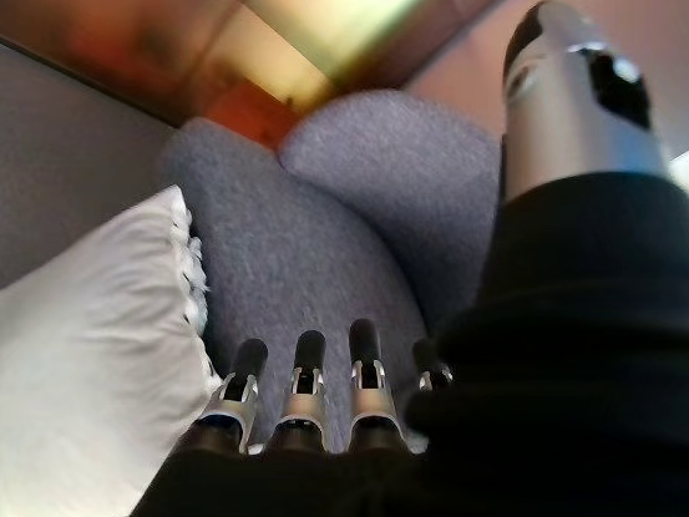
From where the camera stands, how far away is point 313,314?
1.955 feet

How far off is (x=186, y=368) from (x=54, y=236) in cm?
54.9

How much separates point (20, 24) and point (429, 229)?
111.9 cm

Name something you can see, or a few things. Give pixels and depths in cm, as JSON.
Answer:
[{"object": "cushion", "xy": [79, 355], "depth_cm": 42.1}]

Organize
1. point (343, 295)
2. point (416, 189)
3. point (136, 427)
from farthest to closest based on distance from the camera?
point (416, 189)
point (343, 295)
point (136, 427)

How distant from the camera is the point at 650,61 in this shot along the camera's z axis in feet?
3.14

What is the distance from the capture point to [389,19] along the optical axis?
3.899 feet

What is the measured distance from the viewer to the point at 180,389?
42.5 centimetres

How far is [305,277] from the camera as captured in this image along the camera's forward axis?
63.1cm

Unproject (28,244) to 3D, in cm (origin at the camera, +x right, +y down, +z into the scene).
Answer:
(-60.6, -2.7, 71.9)

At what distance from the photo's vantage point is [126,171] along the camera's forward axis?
38.80 inches

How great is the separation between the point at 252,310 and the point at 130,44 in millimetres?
928

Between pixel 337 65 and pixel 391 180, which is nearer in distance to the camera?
pixel 391 180

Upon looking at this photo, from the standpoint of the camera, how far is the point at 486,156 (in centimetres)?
94.7

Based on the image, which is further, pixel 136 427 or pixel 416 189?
pixel 416 189

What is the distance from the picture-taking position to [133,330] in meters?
0.43

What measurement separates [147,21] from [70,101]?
28.9 cm

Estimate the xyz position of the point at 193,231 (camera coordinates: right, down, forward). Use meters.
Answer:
(-0.232, -0.043, 0.583)
